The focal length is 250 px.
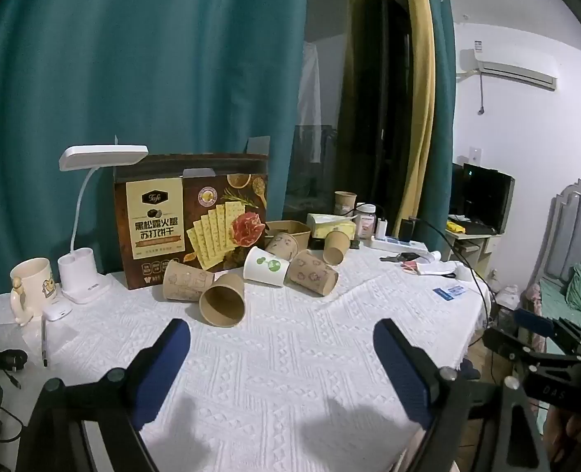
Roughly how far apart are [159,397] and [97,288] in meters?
0.463

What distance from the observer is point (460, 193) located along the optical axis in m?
1.567

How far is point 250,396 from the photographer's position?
253mm

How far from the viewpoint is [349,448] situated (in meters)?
0.191

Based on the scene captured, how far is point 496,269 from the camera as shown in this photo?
1.605 meters

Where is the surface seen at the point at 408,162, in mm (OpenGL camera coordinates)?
(571, 362, -1091)

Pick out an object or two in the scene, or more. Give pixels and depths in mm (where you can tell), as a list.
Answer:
- printed kraft cup [184,285]: 399 mm
- white paper cup [265,266]: 492 mm
- cracker box [191,211]: 470 mm
- black cable [5,360]

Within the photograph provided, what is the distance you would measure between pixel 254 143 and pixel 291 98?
0.156m

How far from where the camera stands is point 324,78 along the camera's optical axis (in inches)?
54.10

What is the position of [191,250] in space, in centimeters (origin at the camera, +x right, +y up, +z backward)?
(-20.5, -2.9, -49.5)

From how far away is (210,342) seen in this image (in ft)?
1.100

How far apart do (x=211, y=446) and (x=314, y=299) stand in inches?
13.16

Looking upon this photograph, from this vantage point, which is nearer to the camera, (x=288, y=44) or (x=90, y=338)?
(x=90, y=338)

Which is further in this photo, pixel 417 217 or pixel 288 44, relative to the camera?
pixel 417 217

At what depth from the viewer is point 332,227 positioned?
697 mm

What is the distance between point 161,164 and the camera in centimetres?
40.7

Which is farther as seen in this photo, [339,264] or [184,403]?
[339,264]

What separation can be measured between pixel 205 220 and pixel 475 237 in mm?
1458
